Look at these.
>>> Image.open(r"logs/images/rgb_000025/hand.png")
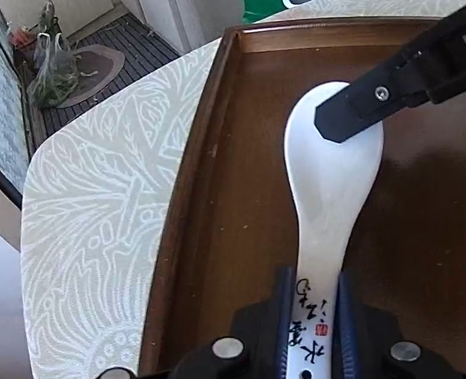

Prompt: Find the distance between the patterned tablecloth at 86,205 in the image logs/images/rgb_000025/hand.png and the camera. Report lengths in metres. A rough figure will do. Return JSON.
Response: {"value_m": 0.21}

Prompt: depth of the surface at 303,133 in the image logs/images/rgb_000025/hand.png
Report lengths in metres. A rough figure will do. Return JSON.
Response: {"value_m": 0.16}

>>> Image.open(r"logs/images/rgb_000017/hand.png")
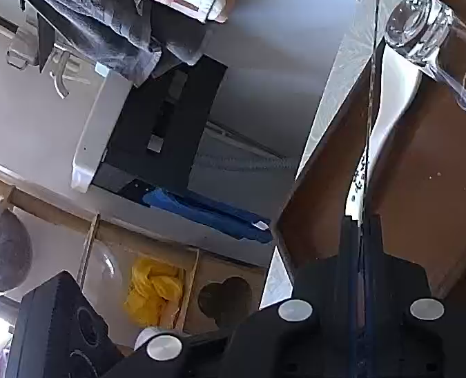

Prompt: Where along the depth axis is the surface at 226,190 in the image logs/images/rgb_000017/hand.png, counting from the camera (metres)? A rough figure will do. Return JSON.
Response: {"value_m": 1.22}

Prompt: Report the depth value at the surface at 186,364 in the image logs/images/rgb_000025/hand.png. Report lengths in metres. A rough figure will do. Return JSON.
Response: {"value_m": 0.08}

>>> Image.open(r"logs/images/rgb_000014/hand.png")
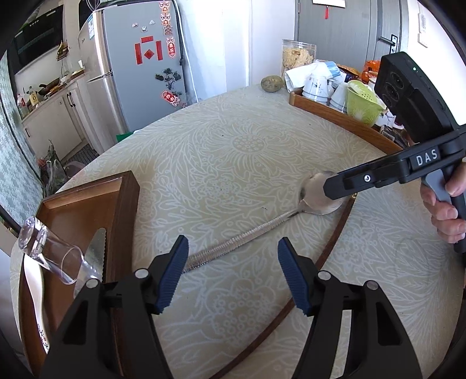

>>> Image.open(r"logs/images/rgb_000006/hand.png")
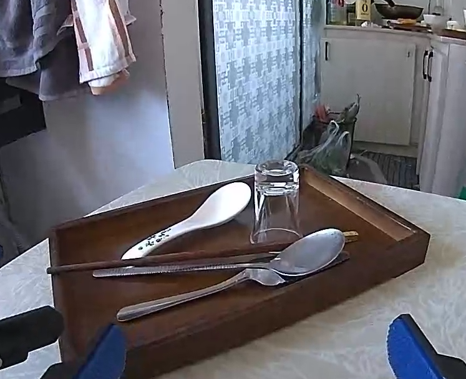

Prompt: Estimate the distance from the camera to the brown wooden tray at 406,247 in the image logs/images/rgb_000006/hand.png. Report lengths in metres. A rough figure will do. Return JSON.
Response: {"value_m": 0.27}

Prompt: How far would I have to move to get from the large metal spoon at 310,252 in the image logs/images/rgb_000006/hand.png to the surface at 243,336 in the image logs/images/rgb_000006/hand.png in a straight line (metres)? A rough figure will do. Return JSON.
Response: {"value_m": 0.08}

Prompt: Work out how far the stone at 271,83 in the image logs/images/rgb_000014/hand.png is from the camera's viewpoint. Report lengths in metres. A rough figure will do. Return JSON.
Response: {"value_m": 0.38}

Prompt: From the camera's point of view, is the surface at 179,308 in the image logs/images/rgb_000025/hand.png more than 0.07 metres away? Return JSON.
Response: {"value": true}

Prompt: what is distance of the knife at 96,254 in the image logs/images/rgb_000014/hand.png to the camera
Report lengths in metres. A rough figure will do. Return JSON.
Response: {"value_m": 0.12}

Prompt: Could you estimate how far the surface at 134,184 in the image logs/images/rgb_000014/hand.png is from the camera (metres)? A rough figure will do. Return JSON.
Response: {"value_m": 0.18}

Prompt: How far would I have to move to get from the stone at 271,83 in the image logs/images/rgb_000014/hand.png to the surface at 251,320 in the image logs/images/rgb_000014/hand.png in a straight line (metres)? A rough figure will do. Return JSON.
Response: {"value_m": 0.46}

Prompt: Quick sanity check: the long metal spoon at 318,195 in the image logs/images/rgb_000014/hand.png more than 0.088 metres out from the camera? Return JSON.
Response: {"value": true}

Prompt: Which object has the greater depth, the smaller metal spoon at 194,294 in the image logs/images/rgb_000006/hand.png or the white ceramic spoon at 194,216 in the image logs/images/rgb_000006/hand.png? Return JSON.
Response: {"value": "white ceramic spoon"}

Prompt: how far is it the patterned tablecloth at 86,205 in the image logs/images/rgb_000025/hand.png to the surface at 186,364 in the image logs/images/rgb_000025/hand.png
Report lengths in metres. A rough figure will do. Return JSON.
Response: {"value_m": 0.15}

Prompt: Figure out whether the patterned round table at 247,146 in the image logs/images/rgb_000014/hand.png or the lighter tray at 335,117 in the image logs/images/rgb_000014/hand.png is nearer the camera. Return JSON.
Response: {"value": "patterned round table"}

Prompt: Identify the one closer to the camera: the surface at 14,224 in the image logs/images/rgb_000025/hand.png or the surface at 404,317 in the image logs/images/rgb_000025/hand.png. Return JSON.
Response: {"value": "surface at 404,317 in the image logs/images/rgb_000025/hand.png"}

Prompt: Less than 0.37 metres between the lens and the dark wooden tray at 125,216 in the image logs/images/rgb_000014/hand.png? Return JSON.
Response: {"value": true}

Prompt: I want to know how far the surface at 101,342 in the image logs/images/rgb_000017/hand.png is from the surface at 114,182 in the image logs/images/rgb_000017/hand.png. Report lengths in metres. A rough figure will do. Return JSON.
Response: {"value_m": 0.94}

